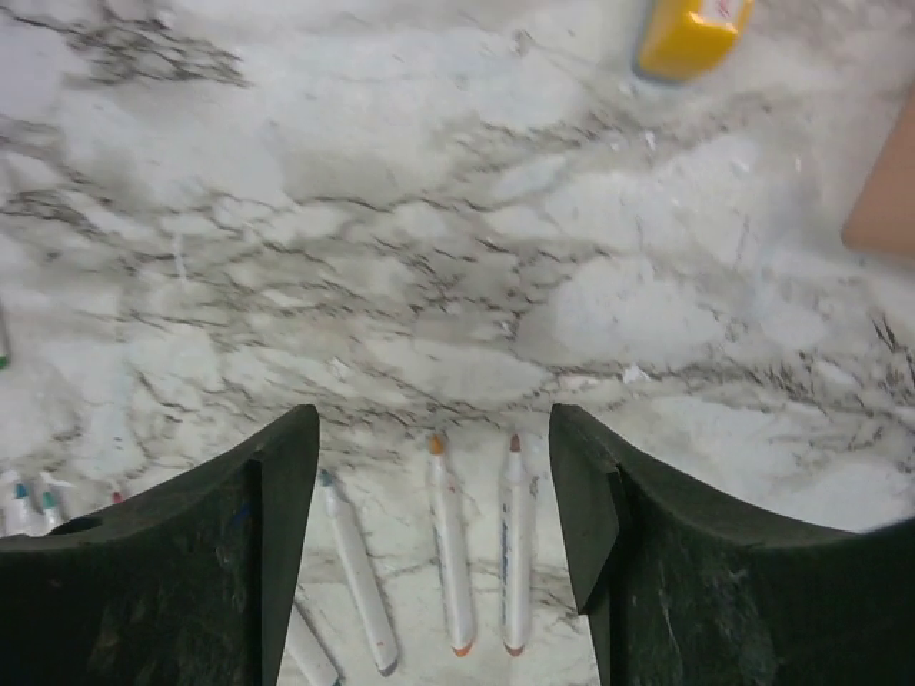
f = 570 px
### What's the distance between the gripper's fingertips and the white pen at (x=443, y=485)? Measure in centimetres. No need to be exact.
11 centimetres

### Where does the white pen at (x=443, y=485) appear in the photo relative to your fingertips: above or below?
below

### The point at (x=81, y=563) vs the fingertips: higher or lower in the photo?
lower

